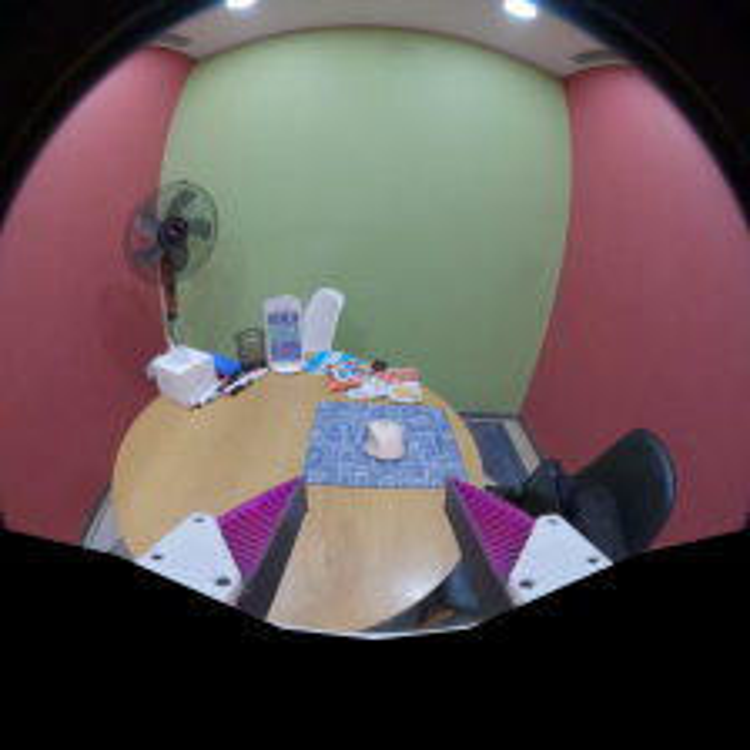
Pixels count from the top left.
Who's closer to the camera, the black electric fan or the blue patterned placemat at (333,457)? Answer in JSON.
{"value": "blue patterned placemat"}
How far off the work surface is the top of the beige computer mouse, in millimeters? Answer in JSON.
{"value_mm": 48}
